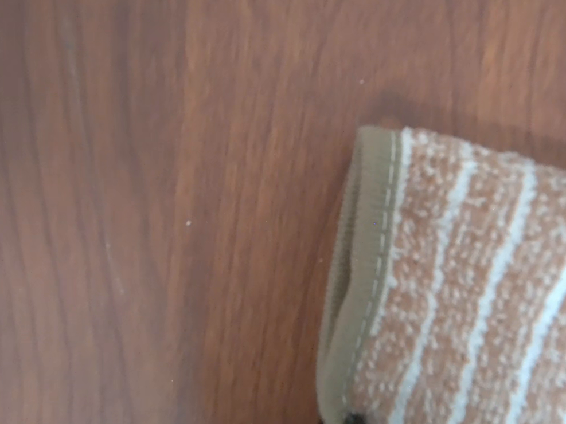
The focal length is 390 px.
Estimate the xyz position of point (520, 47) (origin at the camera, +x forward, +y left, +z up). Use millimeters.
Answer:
(76, -51, 33)

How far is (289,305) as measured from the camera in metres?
0.091

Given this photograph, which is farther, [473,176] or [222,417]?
[222,417]

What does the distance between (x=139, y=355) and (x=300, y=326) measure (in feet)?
0.127

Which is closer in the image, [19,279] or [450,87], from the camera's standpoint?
[450,87]

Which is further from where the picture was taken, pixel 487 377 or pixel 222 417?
pixel 222 417

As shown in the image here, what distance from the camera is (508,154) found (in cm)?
7.7

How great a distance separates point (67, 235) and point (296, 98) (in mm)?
59

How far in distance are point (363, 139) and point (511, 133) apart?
3.3cm

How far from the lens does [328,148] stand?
0.278 feet

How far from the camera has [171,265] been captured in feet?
0.307

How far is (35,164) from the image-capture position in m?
0.095

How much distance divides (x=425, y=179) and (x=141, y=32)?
6.7cm

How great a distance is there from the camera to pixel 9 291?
10.0cm

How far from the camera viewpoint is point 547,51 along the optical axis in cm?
7.5

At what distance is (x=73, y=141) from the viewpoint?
0.093 meters

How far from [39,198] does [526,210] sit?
10.6 cm

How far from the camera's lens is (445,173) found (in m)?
0.076

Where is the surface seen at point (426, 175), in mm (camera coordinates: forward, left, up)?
(77, -30, 7)

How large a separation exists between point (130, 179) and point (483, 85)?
80 millimetres

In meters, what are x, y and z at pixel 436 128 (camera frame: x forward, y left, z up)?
(0.080, -0.034, 0.017)
